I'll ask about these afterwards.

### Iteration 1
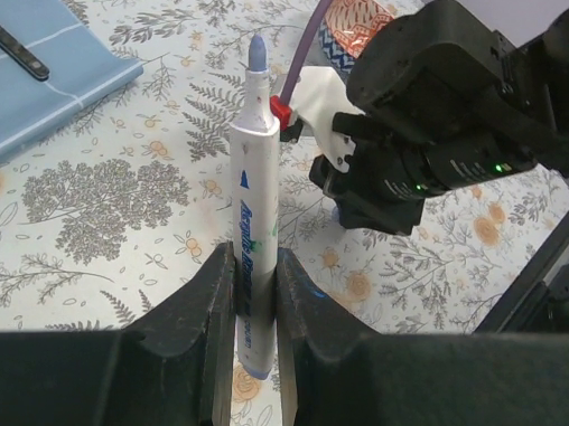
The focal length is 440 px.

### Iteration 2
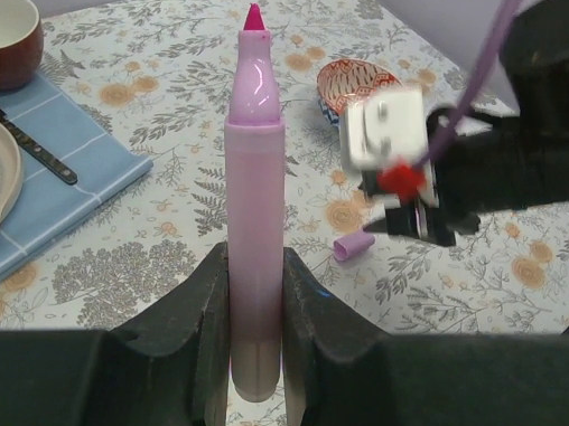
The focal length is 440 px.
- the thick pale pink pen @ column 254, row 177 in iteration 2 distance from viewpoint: 10cm

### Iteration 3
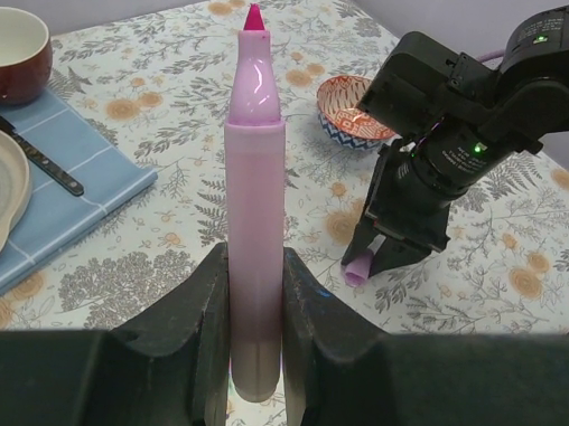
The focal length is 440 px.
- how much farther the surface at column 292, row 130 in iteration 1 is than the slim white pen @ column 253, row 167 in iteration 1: 20cm
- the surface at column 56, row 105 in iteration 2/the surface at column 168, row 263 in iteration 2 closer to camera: the surface at column 168, row 263 in iteration 2
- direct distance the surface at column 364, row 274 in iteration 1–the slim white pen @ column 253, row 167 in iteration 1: 35cm
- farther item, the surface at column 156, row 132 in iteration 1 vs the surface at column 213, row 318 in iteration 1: the surface at column 156, row 132 in iteration 1
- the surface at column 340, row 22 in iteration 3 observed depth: 77cm
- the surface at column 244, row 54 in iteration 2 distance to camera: 10cm
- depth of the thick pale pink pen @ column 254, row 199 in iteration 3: 10cm
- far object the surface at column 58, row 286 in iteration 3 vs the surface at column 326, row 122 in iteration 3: the surface at column 326, row 122 in iteration 3
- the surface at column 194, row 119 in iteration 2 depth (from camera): 53cm
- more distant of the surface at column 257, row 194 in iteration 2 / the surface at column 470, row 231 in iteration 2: the surface at column 470, row 231 in iteration 2
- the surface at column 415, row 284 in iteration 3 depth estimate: 49cm
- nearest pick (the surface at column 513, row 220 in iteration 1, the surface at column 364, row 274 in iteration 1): the surface at column 364, row 274 in iteration 1
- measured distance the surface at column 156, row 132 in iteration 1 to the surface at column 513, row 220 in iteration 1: 47cm
